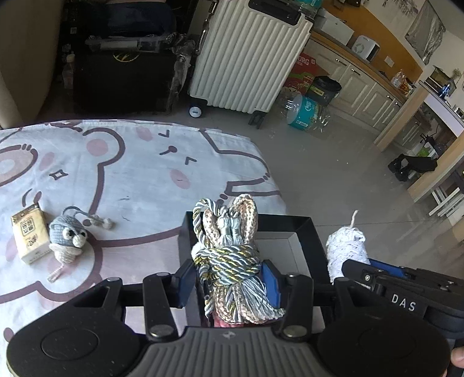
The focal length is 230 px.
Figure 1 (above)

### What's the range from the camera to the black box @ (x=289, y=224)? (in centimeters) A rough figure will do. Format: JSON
{"answer_cm": 35}

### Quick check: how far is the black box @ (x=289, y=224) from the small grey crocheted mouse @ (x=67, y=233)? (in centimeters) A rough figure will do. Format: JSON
{"answer_cm": 32}

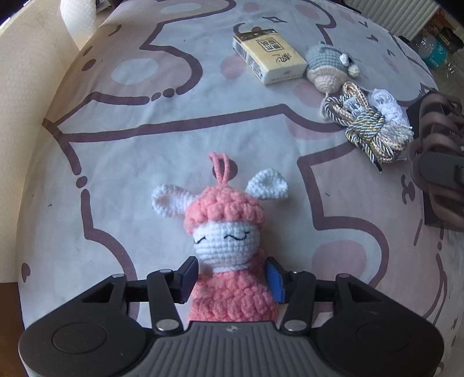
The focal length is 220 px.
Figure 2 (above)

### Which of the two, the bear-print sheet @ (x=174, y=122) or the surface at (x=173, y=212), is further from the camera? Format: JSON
{"answer": "bear-print sheet @ (x=174, y=122)"}

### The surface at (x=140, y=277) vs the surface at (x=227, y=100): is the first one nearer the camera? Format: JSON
{"answer": true}

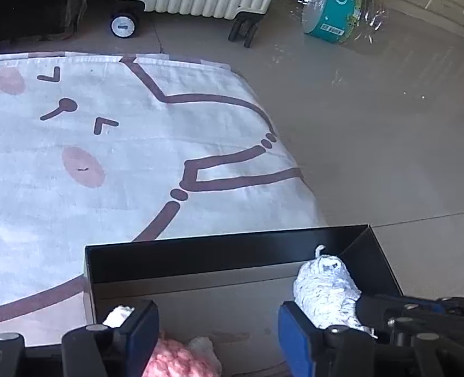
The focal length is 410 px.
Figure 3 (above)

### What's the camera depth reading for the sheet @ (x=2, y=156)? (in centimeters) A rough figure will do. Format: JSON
{"answer_cm": 30}

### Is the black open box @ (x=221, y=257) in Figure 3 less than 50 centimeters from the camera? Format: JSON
{"answer": true}

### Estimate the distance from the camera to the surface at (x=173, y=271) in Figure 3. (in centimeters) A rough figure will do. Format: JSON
{"answer_cm": 25}

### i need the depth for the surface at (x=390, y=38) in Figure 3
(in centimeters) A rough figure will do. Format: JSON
{"answer_cm": 125}

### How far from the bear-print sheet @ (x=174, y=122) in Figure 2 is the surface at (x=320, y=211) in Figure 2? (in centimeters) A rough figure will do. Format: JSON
{"answer_cm": 16}

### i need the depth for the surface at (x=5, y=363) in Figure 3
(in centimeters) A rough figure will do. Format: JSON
{"answer_cm": 7}

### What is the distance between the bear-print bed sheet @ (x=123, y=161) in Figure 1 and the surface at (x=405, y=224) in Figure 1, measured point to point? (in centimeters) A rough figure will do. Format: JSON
{"answer_cm": 138}

